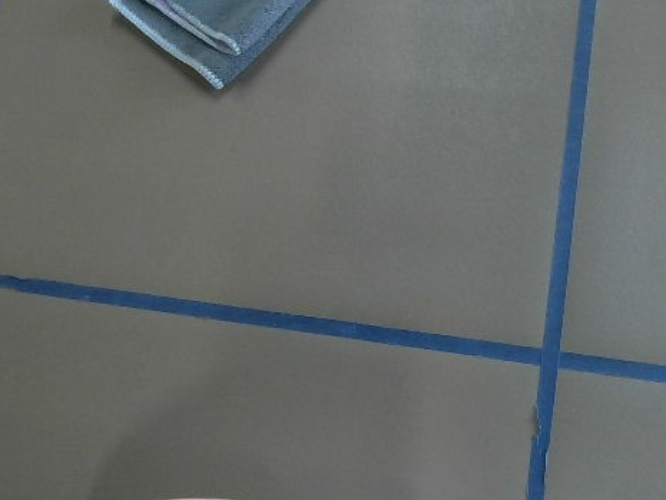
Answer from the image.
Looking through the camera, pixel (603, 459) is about 37 centimeters away.
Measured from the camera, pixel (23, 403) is 43 centimeters away.
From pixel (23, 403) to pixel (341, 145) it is 26 centimeters.
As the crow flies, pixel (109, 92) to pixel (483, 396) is 31 centimeters.
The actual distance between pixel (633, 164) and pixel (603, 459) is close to 18 centimeters.
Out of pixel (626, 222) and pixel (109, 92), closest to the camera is pixel (626, 222).
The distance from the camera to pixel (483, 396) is 39 centimeters.
